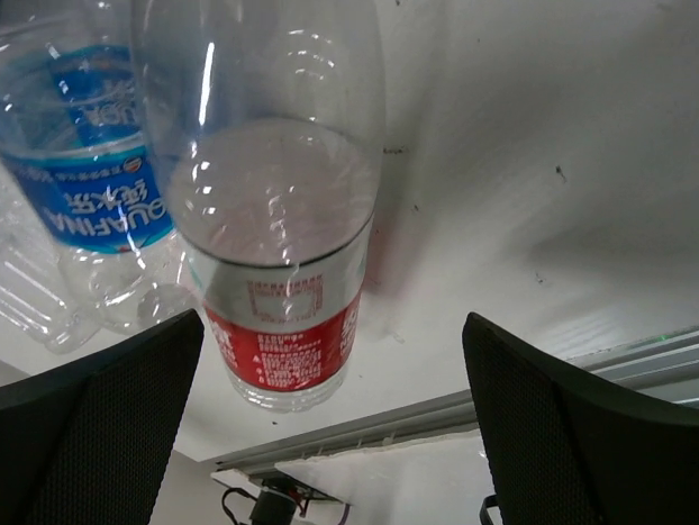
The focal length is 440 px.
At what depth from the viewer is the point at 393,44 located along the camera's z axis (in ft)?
0.405

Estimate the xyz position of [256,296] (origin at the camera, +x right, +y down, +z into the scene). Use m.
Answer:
(-0.027, 0.010, 0.129)

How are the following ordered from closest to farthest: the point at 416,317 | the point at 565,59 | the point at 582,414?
the point at 582,414 → the point at 565,59 → the point at 416,317

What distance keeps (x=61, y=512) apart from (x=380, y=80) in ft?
0.425

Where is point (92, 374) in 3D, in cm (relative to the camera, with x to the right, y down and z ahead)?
(-5.3, 2.3, 8.9)

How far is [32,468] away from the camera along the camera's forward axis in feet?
0.232

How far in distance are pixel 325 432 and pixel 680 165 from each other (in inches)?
14.72

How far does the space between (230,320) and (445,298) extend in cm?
9.9

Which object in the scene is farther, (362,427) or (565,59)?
(362,427)

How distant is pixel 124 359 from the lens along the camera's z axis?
0.099m

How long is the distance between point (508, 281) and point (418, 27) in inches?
4.08

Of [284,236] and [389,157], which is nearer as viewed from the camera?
[284,236]

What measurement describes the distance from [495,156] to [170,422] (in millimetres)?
126

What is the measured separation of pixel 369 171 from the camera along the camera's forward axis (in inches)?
6.32

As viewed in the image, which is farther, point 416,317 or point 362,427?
point 362,427

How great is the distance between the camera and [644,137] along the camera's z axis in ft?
0.388

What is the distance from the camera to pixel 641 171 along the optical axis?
0.125 m

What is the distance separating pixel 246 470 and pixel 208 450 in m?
0.075

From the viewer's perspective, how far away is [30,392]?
7.9 cm

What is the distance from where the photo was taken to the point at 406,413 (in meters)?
0.318

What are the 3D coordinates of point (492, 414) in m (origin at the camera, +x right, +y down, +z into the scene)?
(0.039, 0.041, 0.118)

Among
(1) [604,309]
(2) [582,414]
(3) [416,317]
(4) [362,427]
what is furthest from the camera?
(4) [362,427]

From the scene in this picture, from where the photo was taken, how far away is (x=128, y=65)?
0.489ft
